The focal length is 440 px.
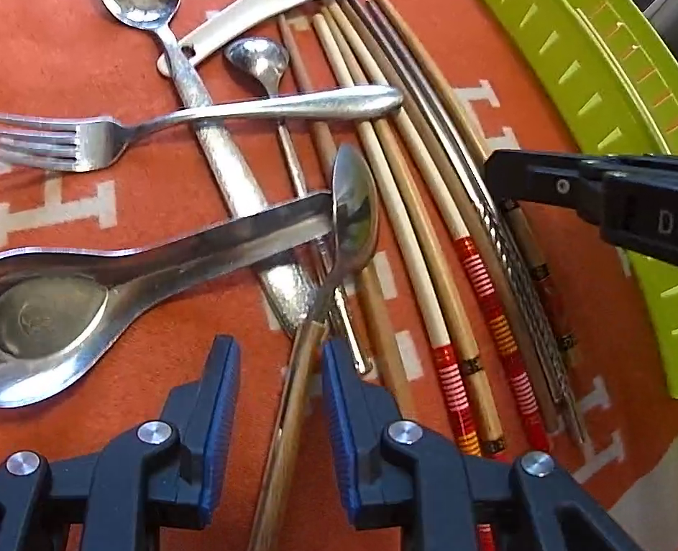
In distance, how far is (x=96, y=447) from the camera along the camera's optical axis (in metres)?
0.110

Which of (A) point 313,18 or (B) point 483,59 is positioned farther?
(B) point 483,59

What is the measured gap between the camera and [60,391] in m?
0.111

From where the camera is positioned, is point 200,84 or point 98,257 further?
point 200,84

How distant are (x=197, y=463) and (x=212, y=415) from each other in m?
0.014

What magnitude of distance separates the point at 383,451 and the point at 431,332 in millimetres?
73

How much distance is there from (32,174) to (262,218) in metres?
0.084

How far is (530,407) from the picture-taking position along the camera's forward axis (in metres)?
0.152

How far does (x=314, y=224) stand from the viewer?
0.136 meters

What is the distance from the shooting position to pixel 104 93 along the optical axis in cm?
13.9

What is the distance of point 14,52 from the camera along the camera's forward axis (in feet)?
0.430

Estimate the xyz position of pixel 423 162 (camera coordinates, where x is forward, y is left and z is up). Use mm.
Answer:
(166, -33, 43)

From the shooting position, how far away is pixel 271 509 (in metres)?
0.115

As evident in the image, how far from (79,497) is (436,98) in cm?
18.8

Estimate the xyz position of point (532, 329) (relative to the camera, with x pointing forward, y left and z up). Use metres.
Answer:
(0.161, -0.076, -0.022)

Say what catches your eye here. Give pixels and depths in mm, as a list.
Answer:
- wooden-handled spoon (276,481): 119 mm
- flat steel spoon (28,316): 101 mm

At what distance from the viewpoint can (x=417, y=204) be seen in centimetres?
15.8

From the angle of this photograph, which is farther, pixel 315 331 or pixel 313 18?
pixel 313 18
